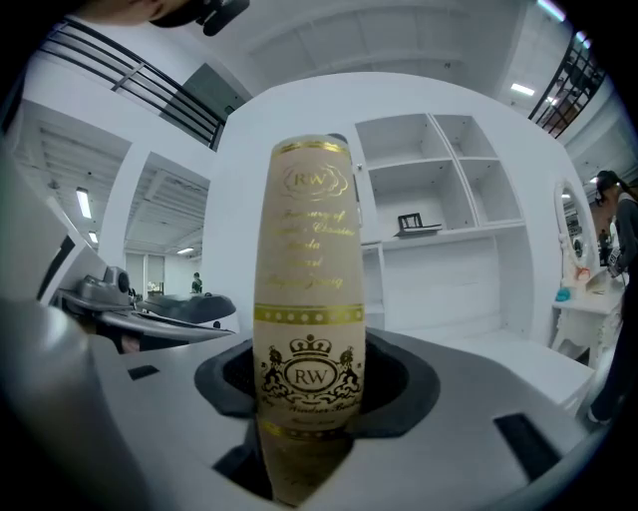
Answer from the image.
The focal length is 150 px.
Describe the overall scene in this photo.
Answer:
A wide-angle fisheye view shows a bright indoor room with white walls and built-in shelving. A printed, tube-like container stands upright in the foreground between the dark jaws of a gripper. A person stands at the right edge near a white dressing table with an oval mirror.
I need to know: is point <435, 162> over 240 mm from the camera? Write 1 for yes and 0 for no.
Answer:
1
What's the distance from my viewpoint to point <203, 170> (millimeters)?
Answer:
1455 mm
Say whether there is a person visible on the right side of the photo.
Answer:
Yes, a person in dark clothing is standing at the right edge.
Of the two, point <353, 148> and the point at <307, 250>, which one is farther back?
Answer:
point <353, 148>
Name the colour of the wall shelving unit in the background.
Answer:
The shelving unit is white.
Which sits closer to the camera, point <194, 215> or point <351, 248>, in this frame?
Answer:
point <351, 248>
